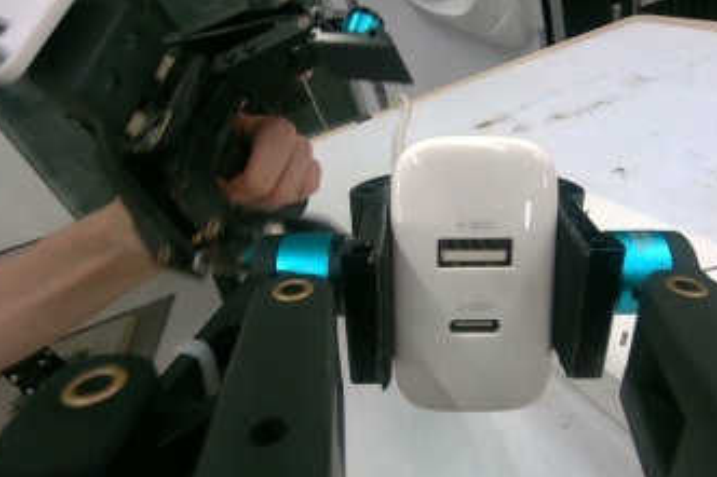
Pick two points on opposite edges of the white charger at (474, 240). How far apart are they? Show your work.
Actual size ≈ 5.7 cm
Edge pixels: (474, 137), (474, 409)
Size in the image = 409 − 137 = 272 px
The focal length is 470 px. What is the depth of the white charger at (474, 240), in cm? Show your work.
Depth = focal length × actual size ÷ size in the image = 470 × 5.7 ÷ 272 = 9.8 cm
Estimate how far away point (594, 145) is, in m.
0.371
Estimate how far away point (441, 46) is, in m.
1.730
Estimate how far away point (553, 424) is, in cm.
19.3
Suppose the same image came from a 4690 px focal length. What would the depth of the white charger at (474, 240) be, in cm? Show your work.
Depth = focal length × actual size ÷ size in the image = 4690 × 5.7 ÷ 272 = 98.3 cm
